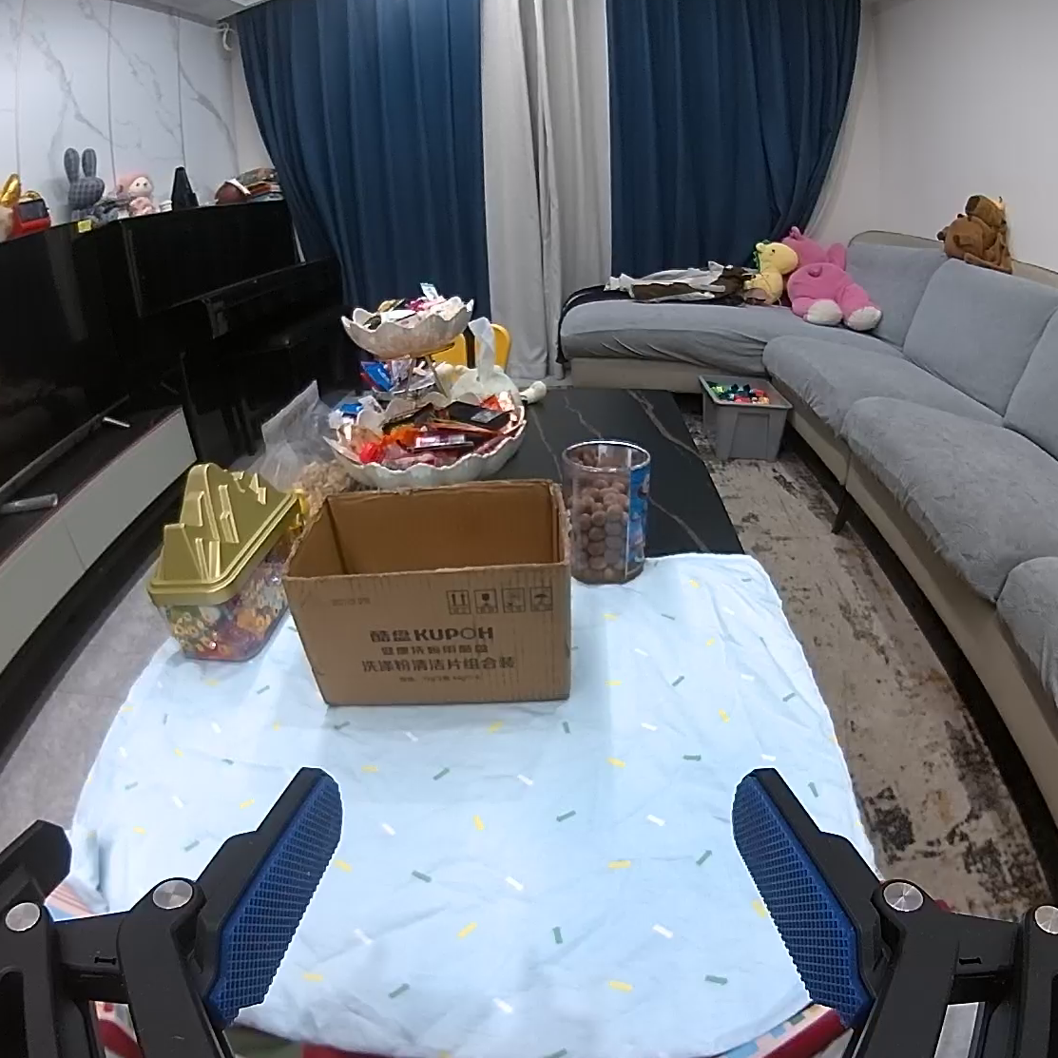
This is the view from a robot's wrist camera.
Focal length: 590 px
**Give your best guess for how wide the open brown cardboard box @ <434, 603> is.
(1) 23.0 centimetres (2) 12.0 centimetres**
1

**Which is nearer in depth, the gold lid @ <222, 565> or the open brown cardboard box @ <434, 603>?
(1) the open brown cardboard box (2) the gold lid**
1

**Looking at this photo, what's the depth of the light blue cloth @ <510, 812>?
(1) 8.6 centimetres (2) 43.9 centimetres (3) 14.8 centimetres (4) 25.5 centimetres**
2

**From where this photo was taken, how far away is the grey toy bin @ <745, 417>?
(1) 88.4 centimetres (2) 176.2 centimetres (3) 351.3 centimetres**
2

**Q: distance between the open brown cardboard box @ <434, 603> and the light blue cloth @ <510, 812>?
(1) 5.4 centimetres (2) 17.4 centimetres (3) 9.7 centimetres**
2

